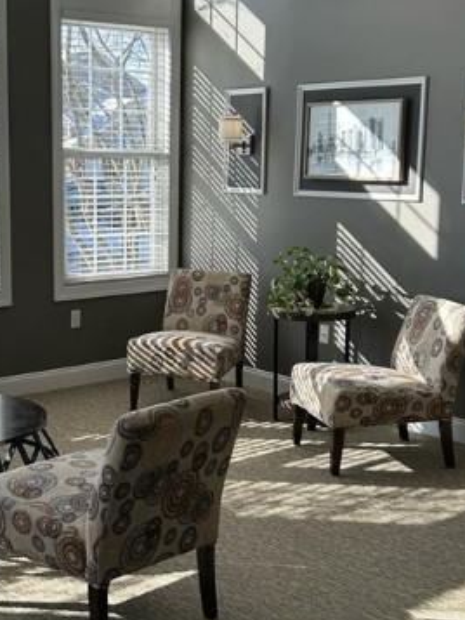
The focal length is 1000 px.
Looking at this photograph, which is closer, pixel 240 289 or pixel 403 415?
pixel 403 415

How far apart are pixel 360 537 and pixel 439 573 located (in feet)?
1.37

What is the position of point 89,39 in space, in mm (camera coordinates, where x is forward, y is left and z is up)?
(6301, 914, 1727)

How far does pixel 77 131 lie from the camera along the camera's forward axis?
6312 millimetres

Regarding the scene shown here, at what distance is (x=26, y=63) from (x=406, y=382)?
297 centimetres

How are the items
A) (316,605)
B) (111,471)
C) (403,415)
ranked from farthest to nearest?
(403,415) > (316,605) > (111,471)

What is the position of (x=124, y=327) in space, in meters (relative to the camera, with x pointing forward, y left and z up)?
(6.71, 0.74, -0.12)

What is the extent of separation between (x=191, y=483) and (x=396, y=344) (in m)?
2.61

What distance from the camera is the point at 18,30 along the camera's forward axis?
5.90 metres

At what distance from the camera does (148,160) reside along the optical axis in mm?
6738

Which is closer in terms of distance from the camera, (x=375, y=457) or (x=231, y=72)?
(x=375, y=457)

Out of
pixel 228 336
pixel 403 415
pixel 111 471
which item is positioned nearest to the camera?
pixel 111 471

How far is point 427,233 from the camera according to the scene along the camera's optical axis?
5503 mm

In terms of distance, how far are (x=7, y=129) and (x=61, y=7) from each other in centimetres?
85

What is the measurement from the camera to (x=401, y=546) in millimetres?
4025

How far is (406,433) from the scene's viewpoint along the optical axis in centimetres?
538

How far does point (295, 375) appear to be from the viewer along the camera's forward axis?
5224mm

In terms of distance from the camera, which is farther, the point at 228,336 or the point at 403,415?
the point at 228,336

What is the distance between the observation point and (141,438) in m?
2.80

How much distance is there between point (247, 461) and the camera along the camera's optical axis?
5031 mm

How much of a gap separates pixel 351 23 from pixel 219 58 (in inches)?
43.7

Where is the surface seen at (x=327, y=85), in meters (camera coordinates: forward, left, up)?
(5.91, -0.55, 1.31)

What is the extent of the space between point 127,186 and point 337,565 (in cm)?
352
